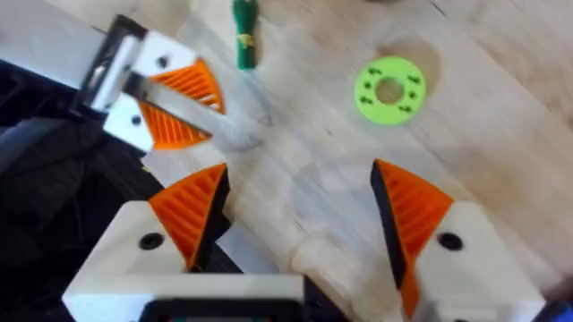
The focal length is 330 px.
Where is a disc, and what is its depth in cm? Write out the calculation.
Location: (391, 91)
Endpoints: (354, 90), (425, 90)
Size in pixels = 425 - 354 = 71 px
Real size ≈ 8.8 cm
Depth = focal length × real size / size in pixels = 330 × 8.8 / 71 = 40.9 cm
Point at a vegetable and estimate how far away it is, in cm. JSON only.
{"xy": [244, 33], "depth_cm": 45.3}
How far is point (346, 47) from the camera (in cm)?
44.8
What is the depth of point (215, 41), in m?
0.480
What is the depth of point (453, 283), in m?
0.090
